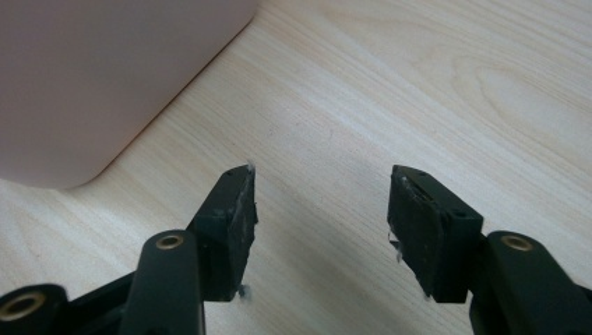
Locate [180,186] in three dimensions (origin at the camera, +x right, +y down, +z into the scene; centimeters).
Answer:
(-5.2, 0.9, 13.6)

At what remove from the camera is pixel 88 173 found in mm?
130

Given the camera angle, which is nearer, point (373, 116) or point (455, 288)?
point (455, 288)

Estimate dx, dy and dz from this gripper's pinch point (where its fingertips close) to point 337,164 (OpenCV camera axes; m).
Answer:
(0.010, -0.008, 0.027)

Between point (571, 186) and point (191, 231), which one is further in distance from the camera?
point (571, 186)

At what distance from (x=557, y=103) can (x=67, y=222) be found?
9.36 inches

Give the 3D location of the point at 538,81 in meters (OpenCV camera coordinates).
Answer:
(0.125, -0.044, 0.155)

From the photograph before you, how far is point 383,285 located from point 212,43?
0.136 meters

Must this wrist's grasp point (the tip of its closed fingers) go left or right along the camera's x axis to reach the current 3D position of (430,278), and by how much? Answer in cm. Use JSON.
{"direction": "right", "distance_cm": 2.4}

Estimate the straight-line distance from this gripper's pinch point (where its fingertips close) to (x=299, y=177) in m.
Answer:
0.026

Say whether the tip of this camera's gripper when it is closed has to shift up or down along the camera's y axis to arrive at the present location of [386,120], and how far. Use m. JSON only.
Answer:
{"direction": "up", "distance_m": 0.029}

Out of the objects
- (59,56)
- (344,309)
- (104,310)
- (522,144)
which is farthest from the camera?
(522,144)

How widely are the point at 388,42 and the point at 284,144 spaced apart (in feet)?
0.268

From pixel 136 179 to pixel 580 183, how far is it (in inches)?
7.94

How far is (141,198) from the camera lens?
0.135m

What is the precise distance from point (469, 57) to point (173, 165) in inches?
6.31

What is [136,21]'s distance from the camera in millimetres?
109

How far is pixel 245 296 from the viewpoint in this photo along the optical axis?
11.9cm

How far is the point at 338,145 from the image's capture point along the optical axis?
14.3cm

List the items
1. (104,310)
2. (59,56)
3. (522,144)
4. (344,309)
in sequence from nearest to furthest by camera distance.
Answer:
1. (104,310)
2. (59,56)
3. (344,309)
4. (522,144)

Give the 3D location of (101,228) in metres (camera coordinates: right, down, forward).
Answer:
(-0.084, 0.026, 0.130)

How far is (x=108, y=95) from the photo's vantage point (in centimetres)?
11.7

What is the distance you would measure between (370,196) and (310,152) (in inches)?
1.32

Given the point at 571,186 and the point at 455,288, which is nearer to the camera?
the point at 455,288

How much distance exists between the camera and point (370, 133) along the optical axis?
145mm

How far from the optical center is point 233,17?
152 mm

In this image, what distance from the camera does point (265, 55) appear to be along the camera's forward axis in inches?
6.32
